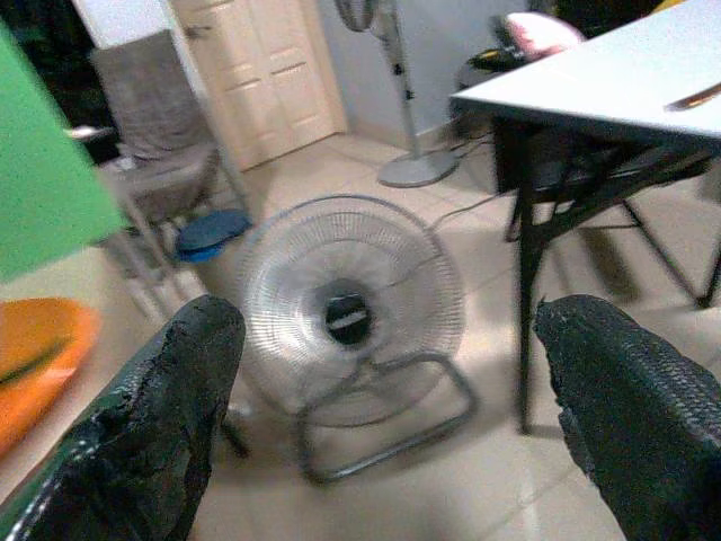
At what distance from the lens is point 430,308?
0.855 metres

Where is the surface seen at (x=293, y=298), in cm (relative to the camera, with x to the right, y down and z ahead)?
(-12.1, 5.8, 83.8)

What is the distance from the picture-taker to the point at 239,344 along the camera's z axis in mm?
100

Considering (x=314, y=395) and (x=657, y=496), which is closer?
(x=657, y=496)

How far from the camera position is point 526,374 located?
79.8 centimetres

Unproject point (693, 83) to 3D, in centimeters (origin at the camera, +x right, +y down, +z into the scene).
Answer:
(32.3, -17.7, 44.4)

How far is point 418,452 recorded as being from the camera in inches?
35.48

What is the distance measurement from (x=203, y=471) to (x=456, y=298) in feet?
2.635

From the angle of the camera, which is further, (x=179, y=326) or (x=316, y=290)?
(x=316, y=290)

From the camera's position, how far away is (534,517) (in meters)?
0.788

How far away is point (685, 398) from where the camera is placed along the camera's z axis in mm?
62

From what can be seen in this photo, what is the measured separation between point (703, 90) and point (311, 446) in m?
0.885

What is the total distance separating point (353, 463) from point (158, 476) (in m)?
0.920

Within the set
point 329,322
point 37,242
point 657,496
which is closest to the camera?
point 657,496

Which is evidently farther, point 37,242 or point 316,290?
point 316,290

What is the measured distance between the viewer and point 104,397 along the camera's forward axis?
0.206 ft

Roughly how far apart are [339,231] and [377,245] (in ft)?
0.245

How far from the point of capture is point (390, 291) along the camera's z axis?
833 mm

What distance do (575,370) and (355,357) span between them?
739mm

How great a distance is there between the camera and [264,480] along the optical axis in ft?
3.066

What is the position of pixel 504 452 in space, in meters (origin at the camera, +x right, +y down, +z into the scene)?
(0.274, 0.354, 0.871)

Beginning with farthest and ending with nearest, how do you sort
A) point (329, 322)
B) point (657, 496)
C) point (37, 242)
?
point (329, 322) → point (37, 242) → point (657, 496)
